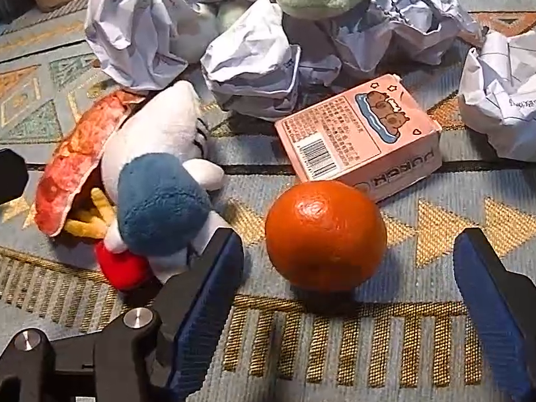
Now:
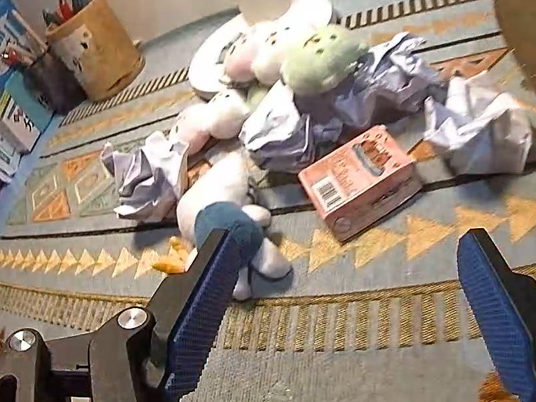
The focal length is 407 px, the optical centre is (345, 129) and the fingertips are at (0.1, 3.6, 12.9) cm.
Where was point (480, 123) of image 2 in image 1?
out of view
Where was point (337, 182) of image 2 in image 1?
[331, 142]
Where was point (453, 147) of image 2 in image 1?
[507, 120]
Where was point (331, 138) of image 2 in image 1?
[322, 82]
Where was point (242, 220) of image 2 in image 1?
[181, 182]
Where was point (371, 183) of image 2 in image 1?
[381, 151]
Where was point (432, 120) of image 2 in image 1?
[478, 79]
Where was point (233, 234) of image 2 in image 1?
[169, 208]
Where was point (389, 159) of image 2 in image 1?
[407, 122]
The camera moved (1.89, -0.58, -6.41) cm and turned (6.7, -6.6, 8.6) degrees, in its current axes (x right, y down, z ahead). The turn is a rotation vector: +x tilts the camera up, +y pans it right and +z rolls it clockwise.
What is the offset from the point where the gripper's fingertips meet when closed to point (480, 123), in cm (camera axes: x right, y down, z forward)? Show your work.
Match in image 1: out of view, so can't triangulate
Estimated depth: about 19.5 cm
Right of the camera: about 6.7 cm
Down from the camera: about -0.3 cm
Offset = (right, down, depth) - fingertips = (6.7, -0.3, 19.5) - (0.1, 3.6, 12.9) = (6.6, -3.9, 6.6) cm
If I closed now, would that point be between the fingertips? no
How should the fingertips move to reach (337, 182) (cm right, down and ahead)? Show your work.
Match in image 1: (331, 142)
Lens distortion: small
With the camera's turn undone = (331, 142) rotated by (-6.7, 6.6, -8.6) degrees = (384, 188)
Disparity in x = 384 - 337 = 47 px
Pixels from centre = 384 - 345 = 39 px
Depth = (focal length * move right - pixels from centre * move ahead) / disparity = (407 * 1.89 - 39 * (-6.41)) / 47 = (769.23 - (-249.99)) / 47 = 1019.22 / 47 = 21.7 cm
Right of the camera = (x - centre x) * depth / focal length = (337 - 345) * 21.7 / 407 = -0.4 cm
Down from the camera = (y - centre y) * depth / focal length = (182 - 129) * 21.7 / 407 = 2.8 cm
Offset = (right, down, depth) - fingertips = (-0.4, 2.8, 21.7) - (0.1, 3.6, 12.9) = (-0.5, -0.8, 8.8) cm
If I closed now, would that point be between the fingertips? no
